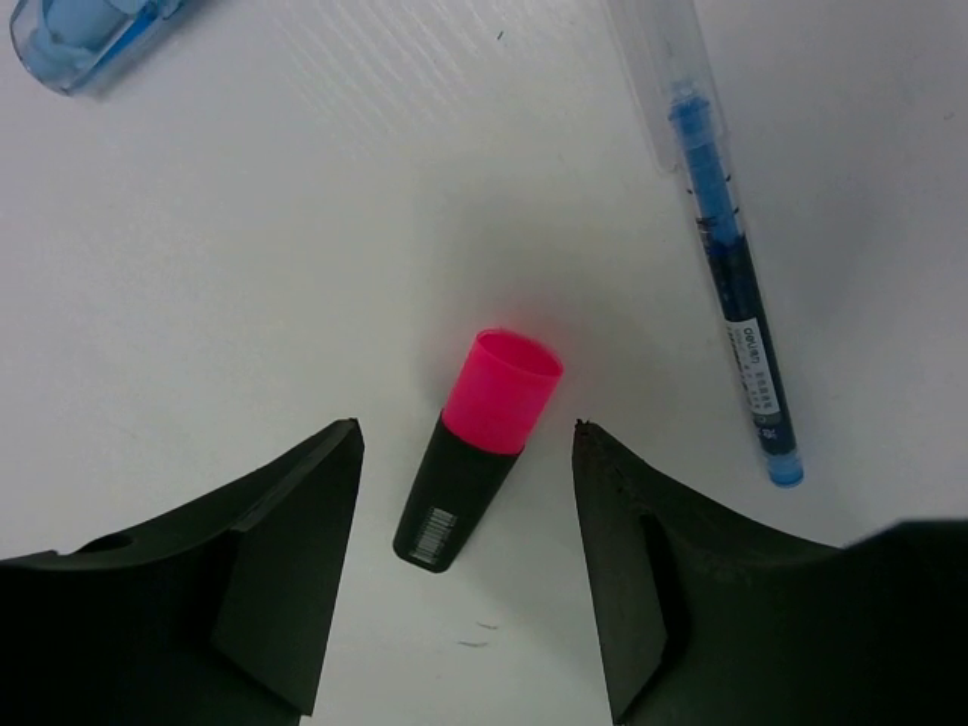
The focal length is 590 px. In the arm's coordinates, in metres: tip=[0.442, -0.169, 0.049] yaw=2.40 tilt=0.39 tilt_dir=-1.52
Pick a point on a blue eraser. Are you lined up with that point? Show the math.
Blue eraser: pixel (85, 29)
Going straight down, the gripper lands at: (488, 383)
Error right in the picture: about -0.102 m
Error up in the picture: about 0.087 m
Picture right, in the arm's axes = (cos(yaw), sin(yaw)) = (cos(2.40), sin(2.40)) = (-0.737, 0.675)
Picture up, in the arm's axes = (-sin(yaw), cos(yaw)) = (-0.675, -0.737)
Move = error right * picture right + error up * picture up = -0.102 * (-0.737, 0.675) + 0.087 * (-0.675, -0.737) = (0.016, -0.133) m
New position = tip + move = (0.442, -0.169) + (0.016, -0.133) = (0.458, -0.302) m
Length of the move = sqrt(0.016^2 + (-0.133)^2) = 0.134 m
Lined up (within 0.02 m)? 0.134 >= 0.02, so no
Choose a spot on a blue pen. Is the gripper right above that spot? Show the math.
Blue pen: pixel (741, 304)
Going straight down, the gripper lands at: (488, 383)
Error right in the picture: about 0.062 m
Error up in the picture: about 0.028 m
Picture right, in the arm's axes = (cos(yaw), sin(yaw)) = (cos(2.40), sin(2.40)) = (-0.737, 0.675)
Picture up, in the arm's axes = (-sin(yaw), cos(yaw)) = (-0.675, -0.737)
Move = error right * picture right + error up * picture up = 0.062 * (-0.737, 0.675) + 0.028 * (-0.675, -0.737) = (-0.065, 0.021) m
New position = tip + move = (0.442, -0.169) + (-0.065, 0.021) = (0.377, -0.148) m
Length of the move = sqrt((-0.065)^2 + 0.021^2) = 0.068 m
Lined up (within 0.02 m)? 0.068 >= 0.02, so no
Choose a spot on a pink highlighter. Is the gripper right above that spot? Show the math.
Pink highlighter: pixel (481, 454)
Going straight down, the gripper lands at: (488, 383)
Error right in the picture: about -0.003 m
Error up in the picture: about -0.025 m
Picture right, in the arm's axes = (cos(yaw), sin(yaw)) = (cos(2.40), sin(2.40)) = (-0.737, 0.675)
Picture up, in the arm's axes = (-sin(yaw), cos(yaw)) = (-0.675, -0.737)
Move = error right * picture right + error up * picture up = -0.003 * (-0.737, 0.675) + (-0.025) * (-0.675, -0.737) = (0.019, 0.016) m
New position = tip + move = (0.442, -0.169) + (0.019, 0.016) = (0.461, -0.153) m
Length of the move = sqrt(0.019^2 + 0.016^2) = 0.025 m
Lined up (within 0.02 m)? 0.025 >= 0.02, so no
